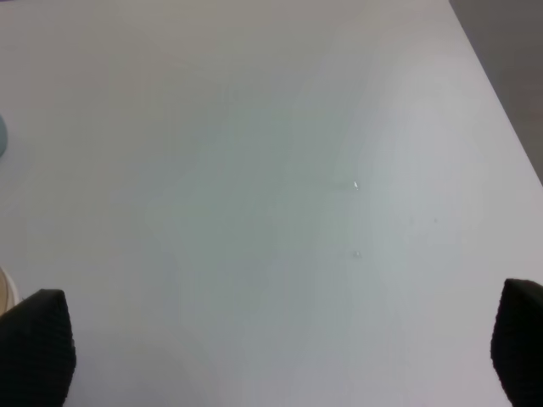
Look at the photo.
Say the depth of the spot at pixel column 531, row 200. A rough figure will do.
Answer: 44 cm
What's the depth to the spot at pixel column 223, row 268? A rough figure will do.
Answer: 38 cm
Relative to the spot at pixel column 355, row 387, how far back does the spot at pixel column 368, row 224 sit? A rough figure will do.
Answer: 8 cm
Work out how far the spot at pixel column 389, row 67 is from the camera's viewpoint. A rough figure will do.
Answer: 54 cm
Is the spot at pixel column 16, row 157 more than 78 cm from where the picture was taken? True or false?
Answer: false
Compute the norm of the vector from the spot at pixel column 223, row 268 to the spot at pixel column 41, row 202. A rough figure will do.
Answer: 15 cm
